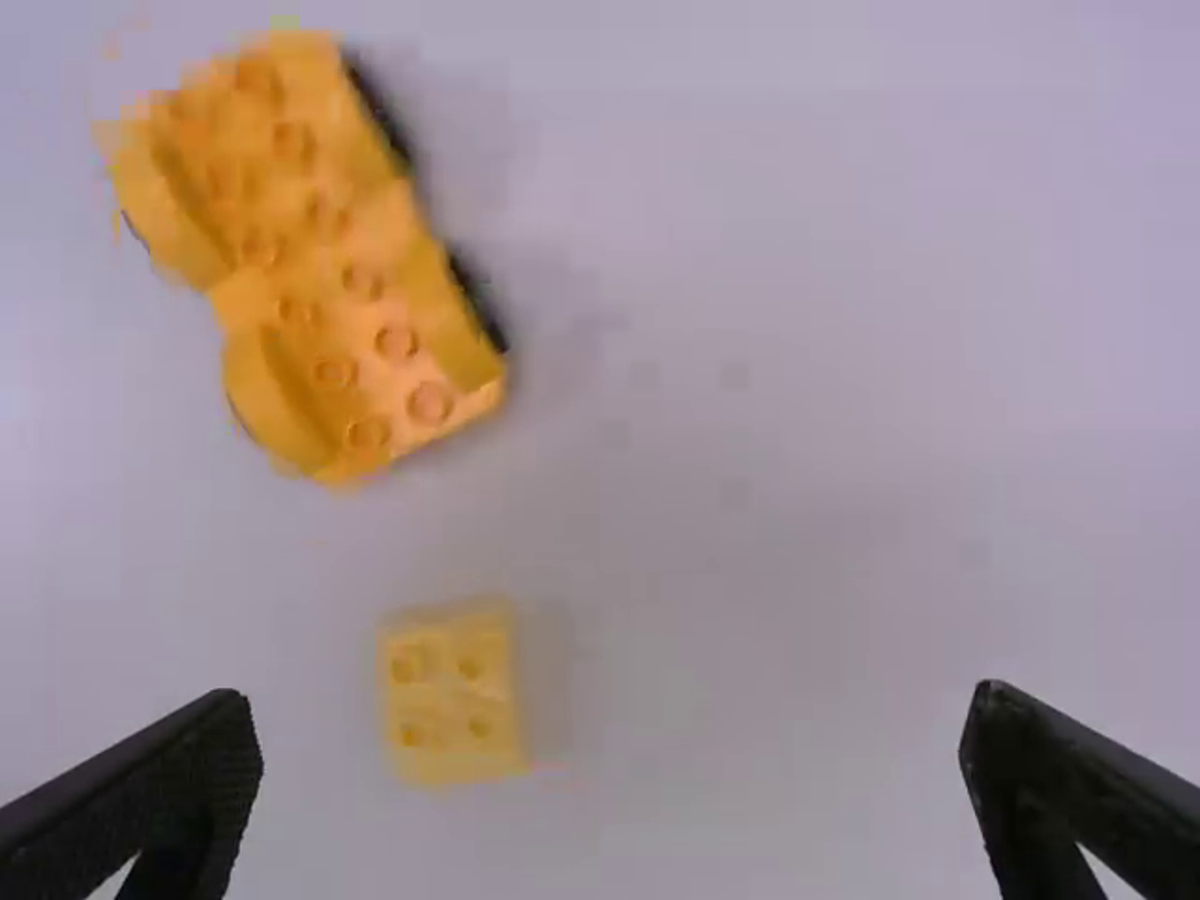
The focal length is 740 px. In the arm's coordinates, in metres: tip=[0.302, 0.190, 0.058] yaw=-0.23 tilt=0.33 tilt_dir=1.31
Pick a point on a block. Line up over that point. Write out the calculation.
Block: at (447, 683)
Going straight down, the gripper lands at: (605, 551)
Gap right in the picture: about -0.037 m
Gap up in the picture: about -0.026 m
Picture right, in the arm's axes = (cos(yaw), sin(yaw)) = (cos(-0.23), sin(-0.23)) = (0.974, -0.228)
Picture up, in the arm's axes = (-sin(yaw), cos(yaw)) = (0.228, 0.974)
Move = gap right * picture right + gap up * picture up = -0.037 * (0.974, -0.228) + (-0.026) * (0.228, 0.974) = (-0.042, -0.017) m
Goal = tip + move = (0.302, 0.190) + (-0.042, -0.017) = (0.260, 0.173) m
Length of the move = sqrt((-0.042)^2 + (-0.017)^2) = 0.045 m
Lined up before the move (within 0.02 m)? 0.045 >= 0.02, so no
